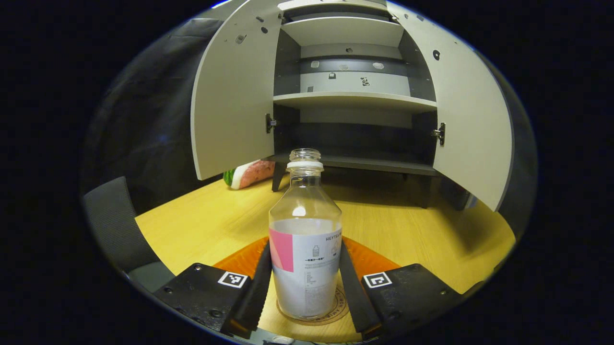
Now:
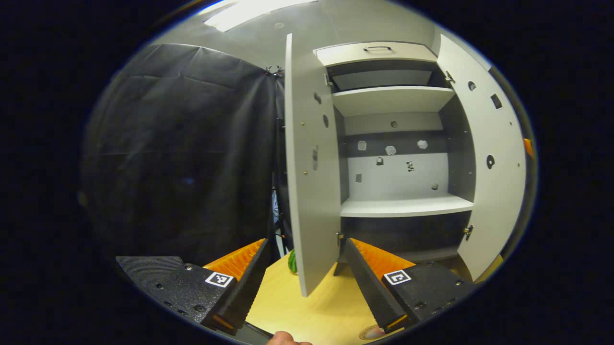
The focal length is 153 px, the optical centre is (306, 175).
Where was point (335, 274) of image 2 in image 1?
[273, 189]
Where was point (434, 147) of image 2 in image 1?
[392, 70]
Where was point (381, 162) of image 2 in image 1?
[333, 76]
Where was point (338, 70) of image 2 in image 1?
[295, 13]
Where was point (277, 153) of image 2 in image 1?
hidden
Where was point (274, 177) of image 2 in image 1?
hidden
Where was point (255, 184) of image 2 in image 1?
hidden
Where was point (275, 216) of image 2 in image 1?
hidden
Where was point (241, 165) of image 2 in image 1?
hidden
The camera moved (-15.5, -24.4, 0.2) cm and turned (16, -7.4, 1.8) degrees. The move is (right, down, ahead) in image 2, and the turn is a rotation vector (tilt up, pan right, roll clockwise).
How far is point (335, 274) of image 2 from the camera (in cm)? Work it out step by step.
In image 1: (273, 189)
Lens distortion: too large to triangulate
Estimated depth: about 48.7 cm
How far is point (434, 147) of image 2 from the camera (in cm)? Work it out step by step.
In image 1: (392, 70)
Lens distortion: too large to triangulate
Estimated depth: about 48.9 cm
